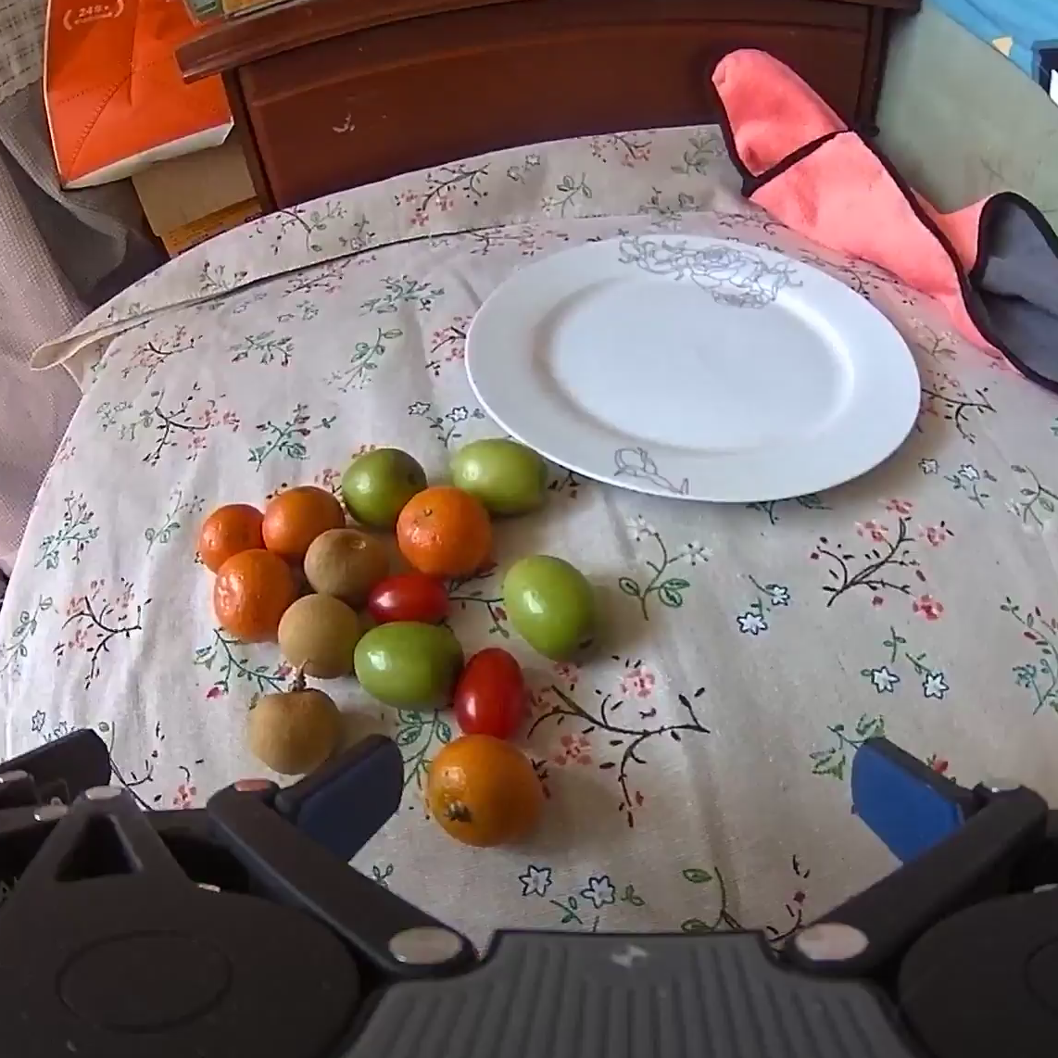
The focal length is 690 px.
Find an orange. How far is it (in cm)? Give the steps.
Location: (484, 796)
Edge pixels: (441, 749), (525, 834)
Size in pixels = sqrt((525 - 441)**2 + (834 - 749)**2) = 120 px
Physical size ~ 3.2 cm
Depth = focal length * physical size / size in pixels = 690 * 3.2 / 120 = 18.4 cm
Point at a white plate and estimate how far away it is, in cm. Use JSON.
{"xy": [670, 365], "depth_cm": 30.0}
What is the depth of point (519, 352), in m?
0.29
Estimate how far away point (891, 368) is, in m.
0.29
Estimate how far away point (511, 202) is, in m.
0.39
